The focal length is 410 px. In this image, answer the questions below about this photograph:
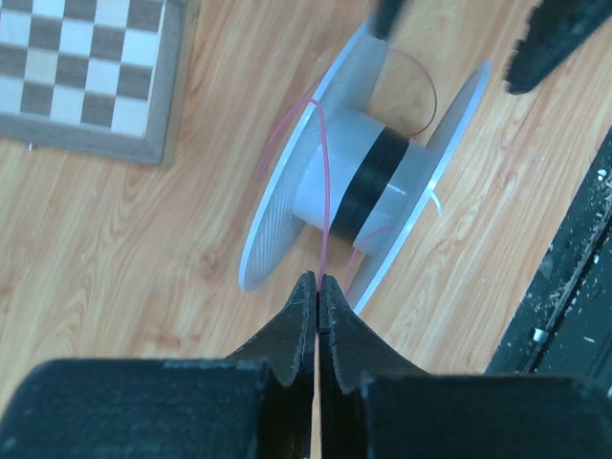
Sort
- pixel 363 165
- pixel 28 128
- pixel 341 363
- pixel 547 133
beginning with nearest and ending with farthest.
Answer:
pixel 341 363, pixel 363 165, pixel 547 133, pixel 28 128

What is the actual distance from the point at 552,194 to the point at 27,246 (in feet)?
1.65

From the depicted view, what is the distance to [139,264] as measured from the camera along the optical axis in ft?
1.34

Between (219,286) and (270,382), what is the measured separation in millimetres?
372

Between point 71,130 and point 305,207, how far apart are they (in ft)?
0.86

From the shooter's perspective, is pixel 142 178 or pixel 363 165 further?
pixel 142 178

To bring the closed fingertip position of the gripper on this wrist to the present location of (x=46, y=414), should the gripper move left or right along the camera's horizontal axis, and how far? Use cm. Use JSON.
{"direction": "left", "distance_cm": 2.4}

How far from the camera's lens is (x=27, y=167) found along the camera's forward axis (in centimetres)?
42.0

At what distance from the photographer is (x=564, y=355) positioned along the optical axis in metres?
0.35

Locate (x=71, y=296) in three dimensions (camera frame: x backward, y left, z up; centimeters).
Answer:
(-42.0, 23.4, -6.7)

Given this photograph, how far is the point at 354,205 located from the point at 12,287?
381mm

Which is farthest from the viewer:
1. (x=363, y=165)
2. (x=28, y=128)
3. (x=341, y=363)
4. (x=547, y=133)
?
(x=28, y=128)

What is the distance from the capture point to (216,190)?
1.294ft

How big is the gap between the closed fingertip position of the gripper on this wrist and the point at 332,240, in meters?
0.23

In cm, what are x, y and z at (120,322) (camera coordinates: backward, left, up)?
(-41.3, 18.2, -9.2)

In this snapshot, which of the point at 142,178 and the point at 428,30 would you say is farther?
the point at 142,178

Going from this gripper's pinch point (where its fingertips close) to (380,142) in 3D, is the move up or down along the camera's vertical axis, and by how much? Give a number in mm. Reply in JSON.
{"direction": "up", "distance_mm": 71}

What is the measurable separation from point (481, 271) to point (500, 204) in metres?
0.06

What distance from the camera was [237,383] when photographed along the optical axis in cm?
3.2

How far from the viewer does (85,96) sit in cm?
38.2

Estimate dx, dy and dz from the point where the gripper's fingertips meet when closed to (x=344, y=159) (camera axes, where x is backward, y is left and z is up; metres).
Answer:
(-0.096, -0.019, 0.060)

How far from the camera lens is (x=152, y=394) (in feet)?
0.10

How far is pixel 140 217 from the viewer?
1.332 ft

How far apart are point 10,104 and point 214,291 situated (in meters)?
0.26

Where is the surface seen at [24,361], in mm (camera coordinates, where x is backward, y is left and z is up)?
(-430, 289, -136)

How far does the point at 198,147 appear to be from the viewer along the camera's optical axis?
0.40 metres
